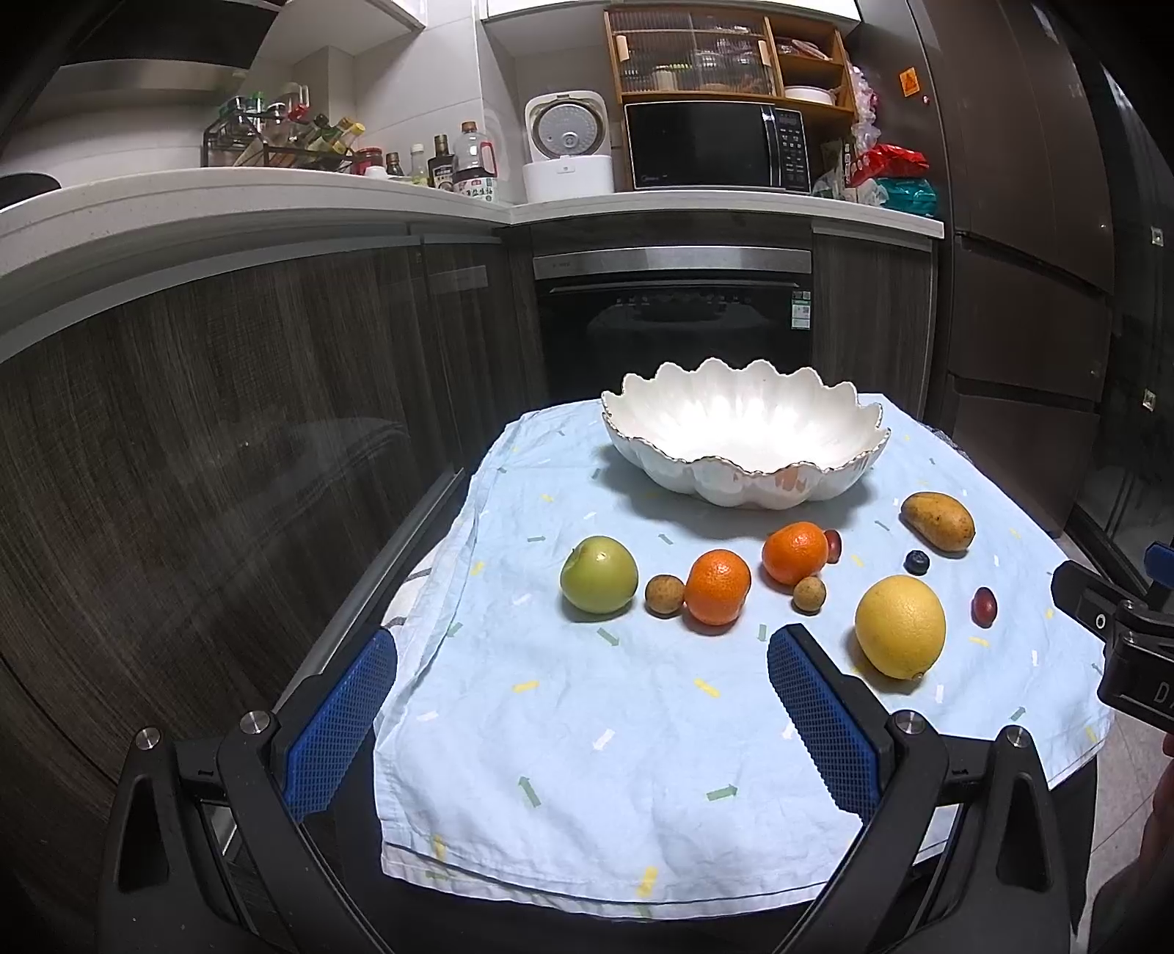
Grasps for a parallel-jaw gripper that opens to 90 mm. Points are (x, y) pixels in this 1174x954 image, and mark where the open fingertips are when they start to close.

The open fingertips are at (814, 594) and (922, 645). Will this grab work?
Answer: No

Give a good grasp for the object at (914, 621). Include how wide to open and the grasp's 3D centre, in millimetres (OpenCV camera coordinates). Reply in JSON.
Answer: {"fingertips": [[836, 611], [949, 671]], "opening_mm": 83, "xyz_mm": [177, 81, 202]}

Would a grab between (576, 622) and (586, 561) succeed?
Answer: Yes

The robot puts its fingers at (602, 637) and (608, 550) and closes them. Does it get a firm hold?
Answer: Yes

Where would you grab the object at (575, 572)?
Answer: [[544, 589], [655, 580]]

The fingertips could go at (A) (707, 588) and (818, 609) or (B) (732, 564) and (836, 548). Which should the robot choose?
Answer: B

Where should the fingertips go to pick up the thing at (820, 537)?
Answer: [[743, 563], [839, 587]]

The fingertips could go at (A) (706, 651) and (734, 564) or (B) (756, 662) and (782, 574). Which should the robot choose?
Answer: A

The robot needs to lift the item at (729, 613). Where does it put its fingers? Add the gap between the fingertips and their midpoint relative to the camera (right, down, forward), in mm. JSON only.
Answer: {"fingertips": [[669, 597], [765, 608]], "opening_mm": 60, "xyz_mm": [82, 64, 262]}

